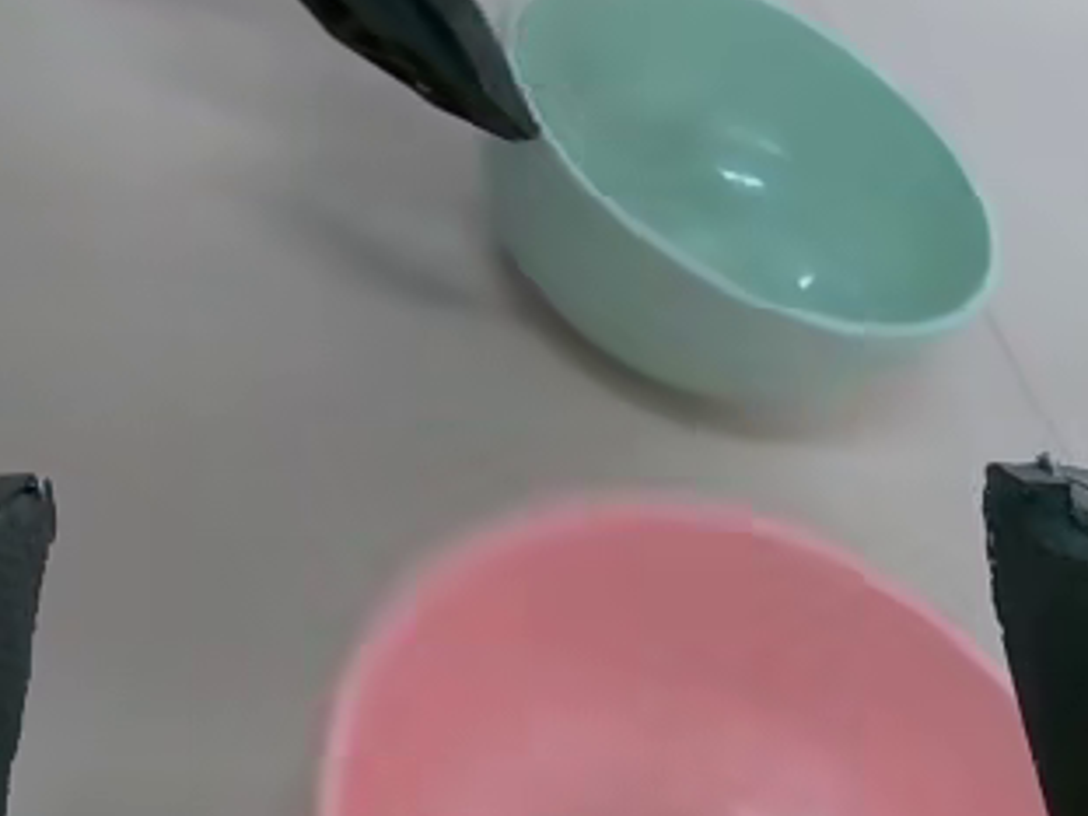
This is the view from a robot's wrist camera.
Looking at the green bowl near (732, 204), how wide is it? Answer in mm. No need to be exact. 120 mm
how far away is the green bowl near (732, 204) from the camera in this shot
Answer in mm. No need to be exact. 378 mm
